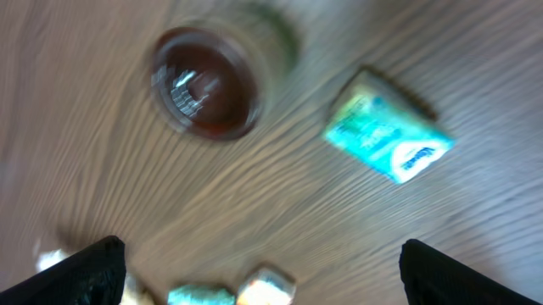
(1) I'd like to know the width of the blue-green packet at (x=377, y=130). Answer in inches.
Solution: approximately 1.9 in
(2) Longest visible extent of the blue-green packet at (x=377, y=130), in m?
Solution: approximately 0.076 m
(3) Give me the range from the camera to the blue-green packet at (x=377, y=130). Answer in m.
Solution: approximately 0.182 m
